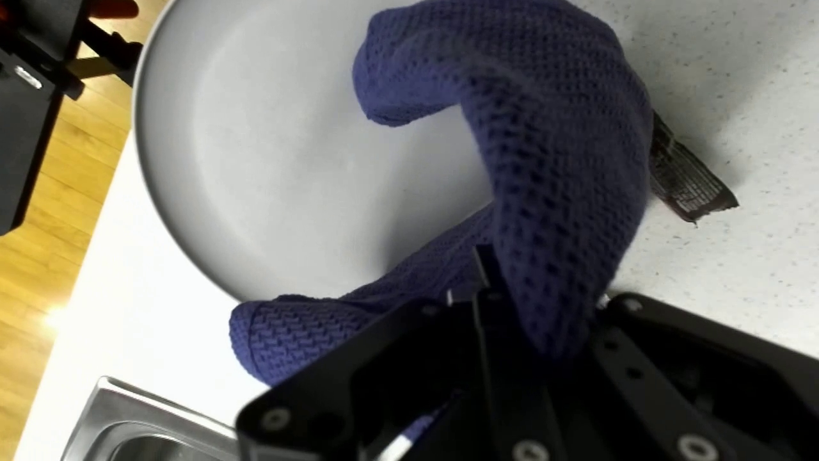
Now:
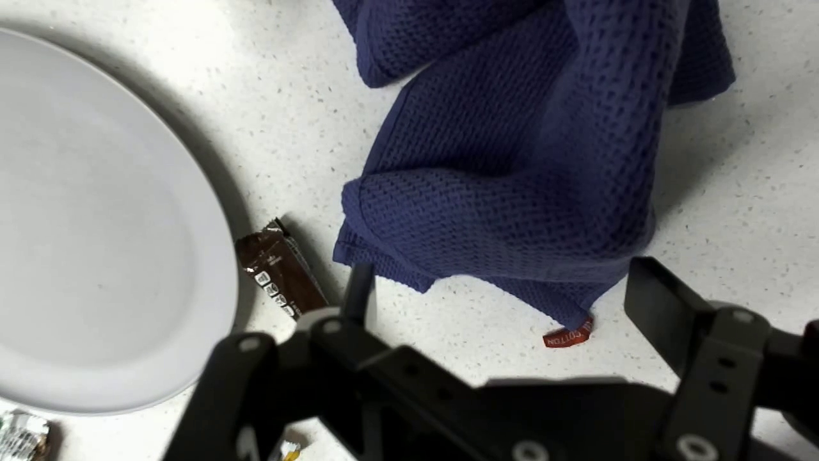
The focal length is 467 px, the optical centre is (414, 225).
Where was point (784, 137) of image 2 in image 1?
out of view
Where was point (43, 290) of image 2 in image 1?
[352, 213]
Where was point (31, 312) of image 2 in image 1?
[343, 241]
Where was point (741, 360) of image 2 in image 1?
on the gripper
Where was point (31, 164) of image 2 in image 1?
[327, 78]
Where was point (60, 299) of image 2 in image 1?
[368, 218]
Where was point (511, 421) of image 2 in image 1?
on the gripper
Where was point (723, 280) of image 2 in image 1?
out of view
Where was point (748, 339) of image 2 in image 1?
on the gripper
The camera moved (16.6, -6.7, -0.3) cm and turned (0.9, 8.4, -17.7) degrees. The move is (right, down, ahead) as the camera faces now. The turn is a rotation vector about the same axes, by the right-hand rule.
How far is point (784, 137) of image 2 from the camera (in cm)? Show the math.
Match in image 1: out of view, so can't triangulate
Depth by eye ≈ 26.2 cm
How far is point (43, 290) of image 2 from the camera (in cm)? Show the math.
Match in image 1: (352, 213)
Lens distortion: small
Corrected for the turn = (352, 213) rotated by (-0.9, -8.4, 17.7) degrees = (287, 190)
Shift in x = 287 - 43 = 244 px
Pixels from centre = 287 - 414 = -127 px
Depth = (focal length · move right - pixels from centre · move ahead) / shift = (467 · 16.6 - (-127) · (-0.3)) / 244 = (7752.2 - 38.1) / 244 = 7714.1 / 244 = 31.6 cm
